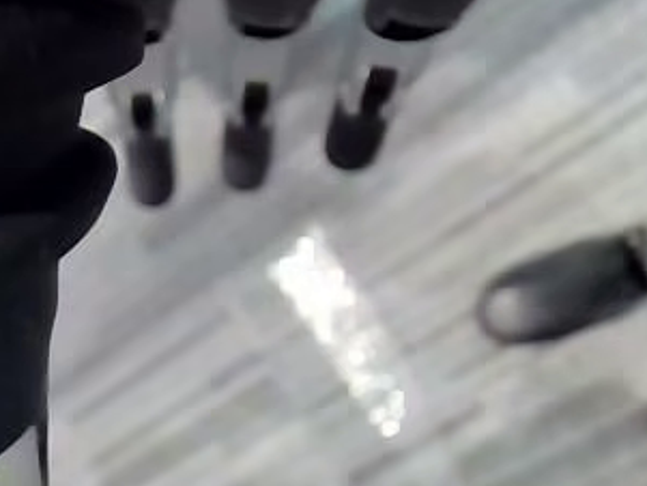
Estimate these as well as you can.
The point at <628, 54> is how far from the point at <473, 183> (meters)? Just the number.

0.151

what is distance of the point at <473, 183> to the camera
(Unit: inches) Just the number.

23.7

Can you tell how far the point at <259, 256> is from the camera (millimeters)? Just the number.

637

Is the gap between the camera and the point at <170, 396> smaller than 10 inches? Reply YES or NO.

NO.

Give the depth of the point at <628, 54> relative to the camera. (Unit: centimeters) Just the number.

58.7

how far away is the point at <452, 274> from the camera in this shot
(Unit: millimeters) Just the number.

605

